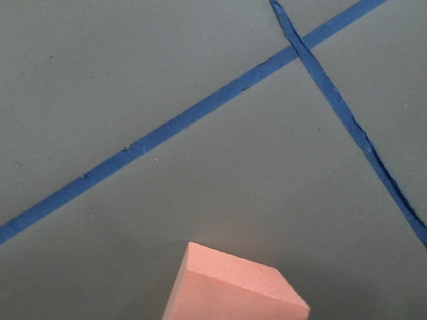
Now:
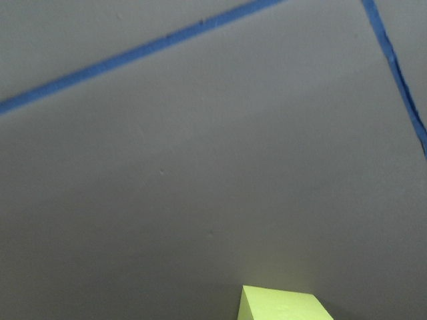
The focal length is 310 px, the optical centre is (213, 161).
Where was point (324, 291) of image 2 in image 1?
out of view
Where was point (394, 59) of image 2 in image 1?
[372, 149]
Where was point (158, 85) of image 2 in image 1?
[84, 240]
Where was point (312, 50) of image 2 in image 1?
[269, 157]
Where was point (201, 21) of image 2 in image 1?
[124, 149]
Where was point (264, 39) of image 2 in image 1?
[207, 155]
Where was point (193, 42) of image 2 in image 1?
[119, 177]
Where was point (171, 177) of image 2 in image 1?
out of view
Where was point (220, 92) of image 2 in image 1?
[164, 233]
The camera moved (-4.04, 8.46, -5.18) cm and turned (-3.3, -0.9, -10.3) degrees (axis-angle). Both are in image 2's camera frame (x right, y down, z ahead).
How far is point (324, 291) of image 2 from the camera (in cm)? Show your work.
Same point in image 1: out of view, so can't triangulate
Depth by eye: about 25.6 cm
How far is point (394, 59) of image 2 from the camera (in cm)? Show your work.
Same point in image 1: (372, 149)
Lens distortion: small
Corrected for the turn = (372, 149) rotated by (3.3, 0.9, 10.3) degrees = (380, 160)
Shift in y = 160 - 59 = 101 px
Pixels from centre = 160 - 161 = -1 px
Depth = (focal length * move down - pixels from centre * move ahead) / shift = (310 * 8.46 - (-1) * (-5.18)) / 101 = (2622.6 - 5.18) / 101 = 2617.42 / 101 = 25.9 cm
